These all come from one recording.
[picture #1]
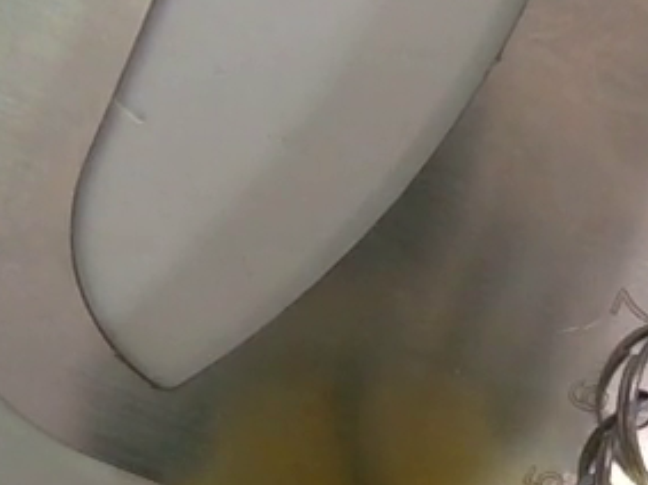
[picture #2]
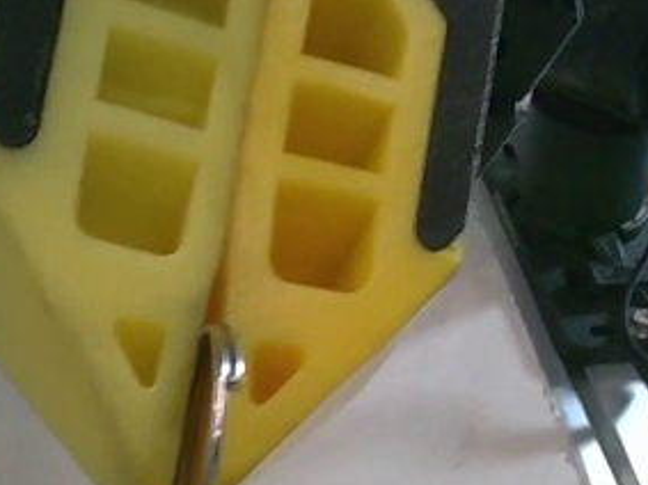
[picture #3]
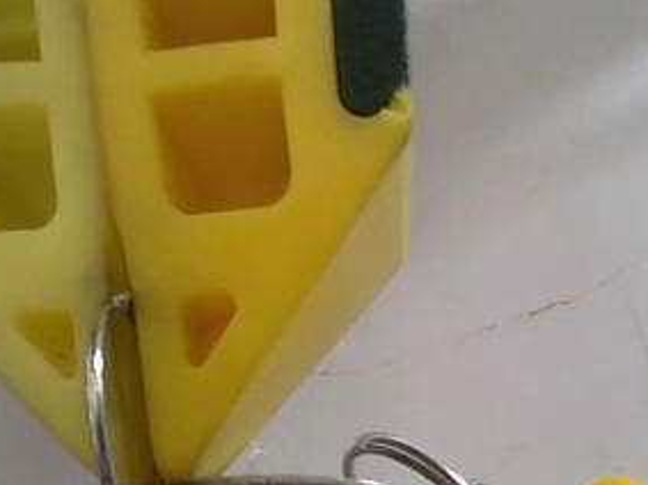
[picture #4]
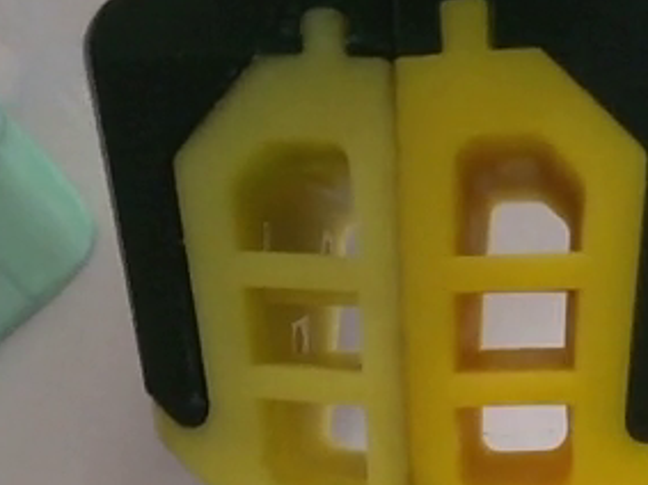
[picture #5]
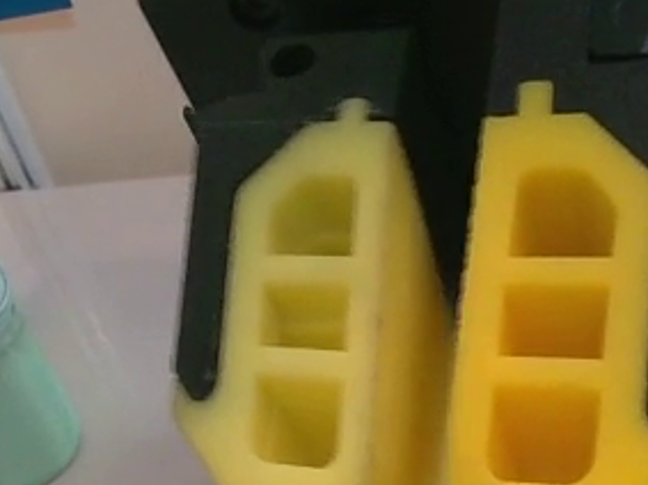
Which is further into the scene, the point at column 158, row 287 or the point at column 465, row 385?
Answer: The point at column 158, row 287, by depth.
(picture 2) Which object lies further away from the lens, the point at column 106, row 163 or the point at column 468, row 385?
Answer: The point at column 468, row 385.
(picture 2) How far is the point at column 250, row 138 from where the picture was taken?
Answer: I'd estimate 0.092 metres.
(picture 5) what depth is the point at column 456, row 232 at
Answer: It's about 0.132 metres away.
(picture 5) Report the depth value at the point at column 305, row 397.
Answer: Depth: 0.101 metres.
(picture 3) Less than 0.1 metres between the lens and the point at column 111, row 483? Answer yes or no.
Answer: Yes
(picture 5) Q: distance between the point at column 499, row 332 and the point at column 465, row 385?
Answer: It's about 0.007 metres.
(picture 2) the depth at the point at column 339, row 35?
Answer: I'd say 0.103 metres.
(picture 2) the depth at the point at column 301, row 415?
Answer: The point at column 301, row 415 sits about 0.089 metres away.
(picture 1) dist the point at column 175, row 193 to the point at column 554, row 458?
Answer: They're about 0.049 metres apart.
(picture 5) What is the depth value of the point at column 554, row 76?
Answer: The camera is 0.102 metres from the point at column 554, row 76.
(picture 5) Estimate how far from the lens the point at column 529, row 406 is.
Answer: I'd estimate 0.092 metres.
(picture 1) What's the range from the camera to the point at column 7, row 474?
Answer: About 0.093 metres.
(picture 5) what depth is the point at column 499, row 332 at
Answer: The point at column 499, row 332 sits about 0.095 metres away.
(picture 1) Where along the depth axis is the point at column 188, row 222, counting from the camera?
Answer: 0.091 metres, roughly.
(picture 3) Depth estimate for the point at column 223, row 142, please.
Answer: About 0.080 metres.
